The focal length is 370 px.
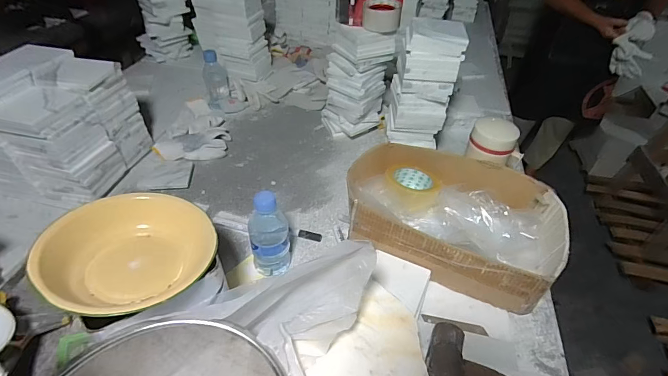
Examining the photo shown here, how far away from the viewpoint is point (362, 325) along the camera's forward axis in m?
0.465

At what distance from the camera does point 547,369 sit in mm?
527

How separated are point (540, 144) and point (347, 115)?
138.1 cm

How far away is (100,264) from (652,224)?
6.572 ft

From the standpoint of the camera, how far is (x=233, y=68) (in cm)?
104.0

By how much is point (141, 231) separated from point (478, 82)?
102.8 centimetres

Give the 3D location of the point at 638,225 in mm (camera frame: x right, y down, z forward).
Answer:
(1381, 168, 1583)

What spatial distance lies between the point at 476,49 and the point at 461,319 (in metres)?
1.067

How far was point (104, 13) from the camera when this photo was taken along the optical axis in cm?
161.1

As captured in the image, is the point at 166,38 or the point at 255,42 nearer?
the point at 255,42

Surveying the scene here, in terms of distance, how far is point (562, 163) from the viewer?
2.052 metres

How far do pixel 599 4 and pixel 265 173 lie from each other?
4.569 ft

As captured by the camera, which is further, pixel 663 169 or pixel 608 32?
pixel 663 169

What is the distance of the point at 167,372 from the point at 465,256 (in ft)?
1.399

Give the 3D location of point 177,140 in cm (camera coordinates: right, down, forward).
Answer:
(-35.2, -10.8, 84.4)

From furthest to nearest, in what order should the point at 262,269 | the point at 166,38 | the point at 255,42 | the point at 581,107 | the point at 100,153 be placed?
the point at 581,107 → the point at 166,38 → the point at 255,42 → the point at 100,153 → the point at 262,269

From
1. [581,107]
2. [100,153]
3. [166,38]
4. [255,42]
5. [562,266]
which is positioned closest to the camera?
[562,266]

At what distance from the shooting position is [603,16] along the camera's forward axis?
4.052ft

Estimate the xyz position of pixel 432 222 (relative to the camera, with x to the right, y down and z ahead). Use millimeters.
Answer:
(180, 62, 655)

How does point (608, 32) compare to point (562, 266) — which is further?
point (608, 32)

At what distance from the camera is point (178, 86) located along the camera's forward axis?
41.32 inches

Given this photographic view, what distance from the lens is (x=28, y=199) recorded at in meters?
0.735

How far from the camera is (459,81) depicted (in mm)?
1113
